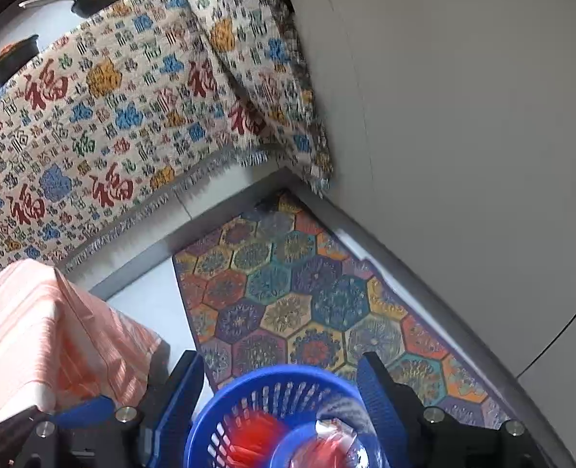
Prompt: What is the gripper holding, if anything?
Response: Possibly the blue basket's rim

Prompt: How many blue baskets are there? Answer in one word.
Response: One

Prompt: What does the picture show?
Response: A blue basket with reddish items inside sits between gripper fingers, near a hexagon-patterned floor covering, patterned fabric and plain pale panels.

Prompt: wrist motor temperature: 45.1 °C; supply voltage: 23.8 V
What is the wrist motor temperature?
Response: The wrist motor temperature is 45.1 °C.

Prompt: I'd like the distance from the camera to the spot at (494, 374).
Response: 0.396 metres

